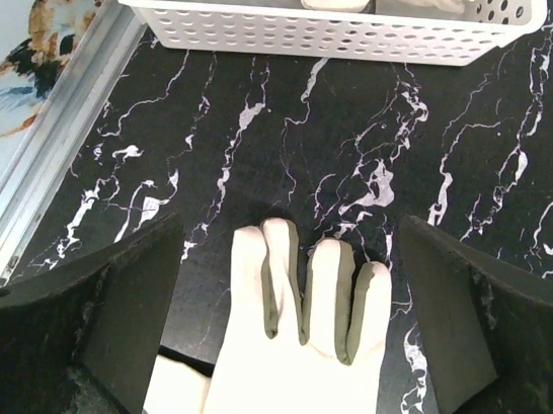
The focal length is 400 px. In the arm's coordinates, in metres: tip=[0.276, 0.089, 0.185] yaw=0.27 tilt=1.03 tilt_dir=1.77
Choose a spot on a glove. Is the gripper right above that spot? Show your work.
Glove: at (293, 357)
Where the gripper would land: (268, 231)
Gap right in the image ≈ 0.020 m
Gap up in the image ≈ -0.095 m
Image right, in the arm's axes = (cos(yaw), sin(yaw)) = (cos(0.27), sin(0.27)) = (0.964, 0.267)
Image up, in the arm's axes = (-sin(yaw), cos(yaw)) = (-0.267, 0.964)
Move = gap right × image right + gap up × image up = 0.020 × (0.964, 0.267) + (-0.095) × (-0.267, 0.964) = (0.045, -0.086) m
New position = tip + move = (0.276, 0.089) + (0.045, -0.086) = (0.321, 0.003) m
Length of the move = √(0.045² + (-0.086)²) = 0.097 m
Lined up (within 0.02 m)? 0.097 ≥ 0.02, so no
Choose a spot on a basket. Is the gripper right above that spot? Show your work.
Basket: at (210, 18)
Where the gripper would land: (268, 231)
Gap right in the image ≈ -0.045 m
Gap up in the image ≈ 0.141 m
Image right, in the arm's axes = (cos(yaw), sin(yaw)) = (cos(0.27), sin(0.27)) = (0.964, 0.267)
Image up, in the arm's axes = (-sin(yaw), cos(yaw)) = (-0.267, 0.964)
Move = gap right × image right + gap up × image up = -0.045 × (0.964, 0.267) + 0.141 × (-0.267, 0.964) = (-0.081, 0.124) m
New position = tip + move = (0.276, 0.089) + (-0.081, 0.124) = (0.195, 0.213) m
Length of the move = √((-0.081)² + 0.124²) = 0.148 m
Lined up (within 0.02 m)? 0.148 ≥ 0.02, so no
